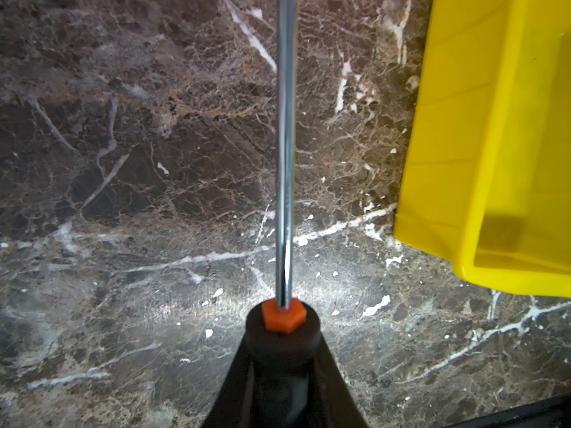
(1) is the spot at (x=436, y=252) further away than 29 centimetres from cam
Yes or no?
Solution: No
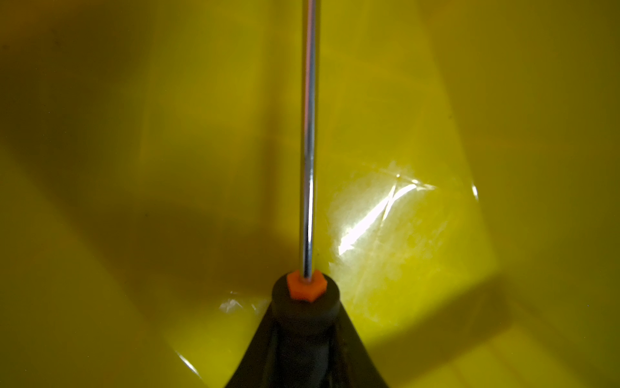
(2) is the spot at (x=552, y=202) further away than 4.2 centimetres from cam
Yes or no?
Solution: Yes
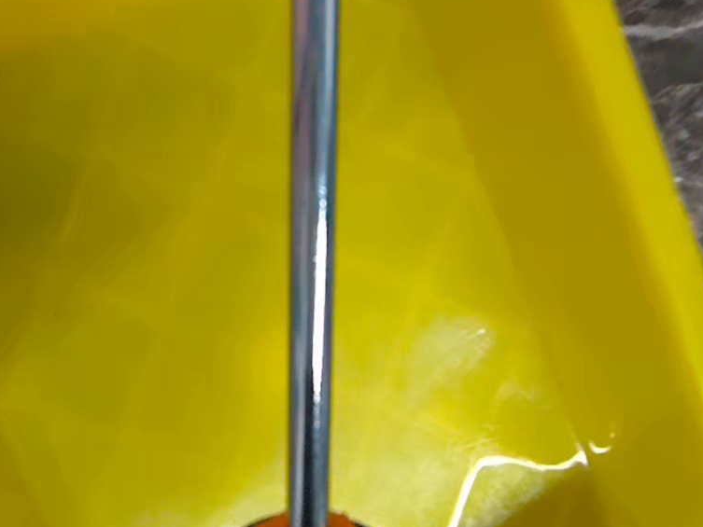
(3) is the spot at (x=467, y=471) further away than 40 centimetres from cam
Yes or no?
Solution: No
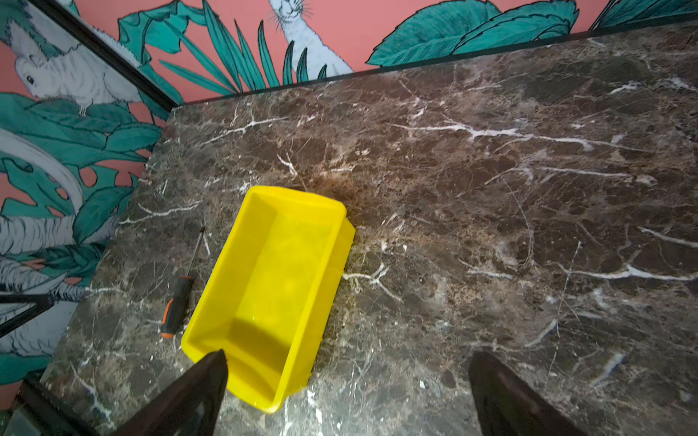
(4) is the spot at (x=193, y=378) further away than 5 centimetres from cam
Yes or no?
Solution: Yes
